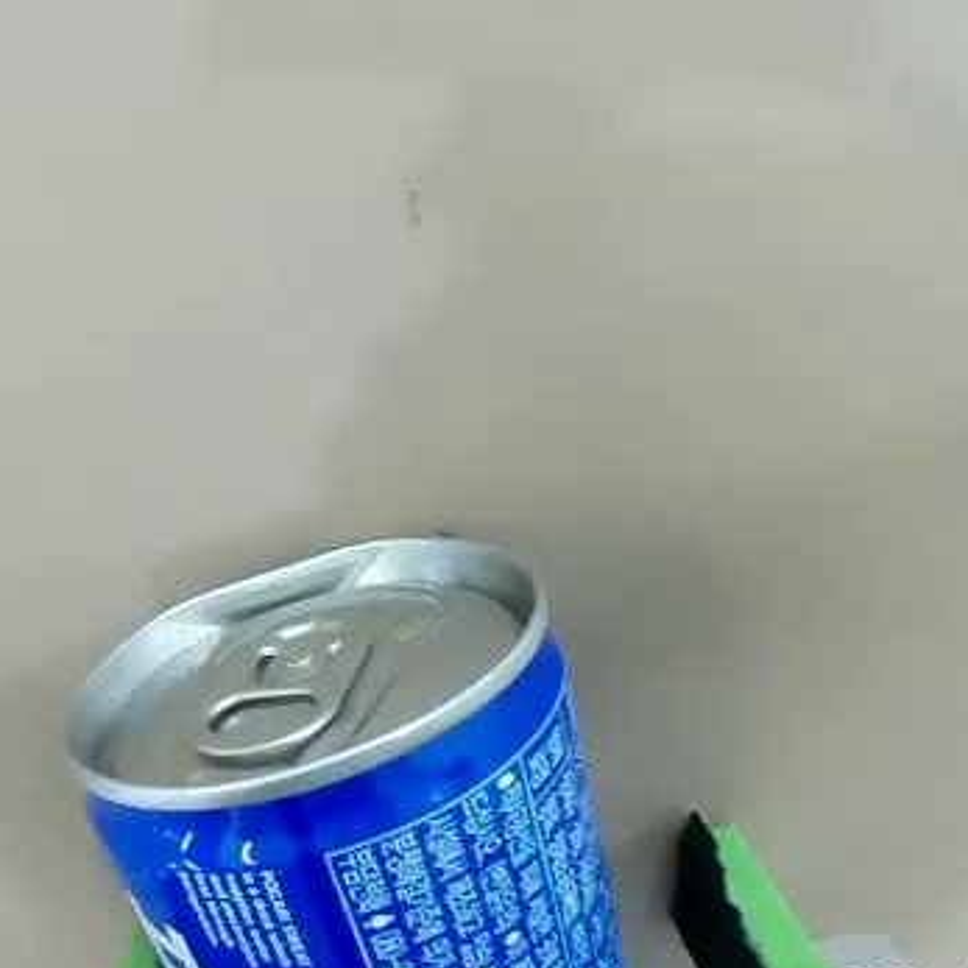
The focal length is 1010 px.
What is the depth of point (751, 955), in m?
0.11
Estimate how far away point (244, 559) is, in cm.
12.2
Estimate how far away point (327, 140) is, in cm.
10.3
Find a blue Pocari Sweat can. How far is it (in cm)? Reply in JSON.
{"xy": [333, 765], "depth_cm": 8.2}
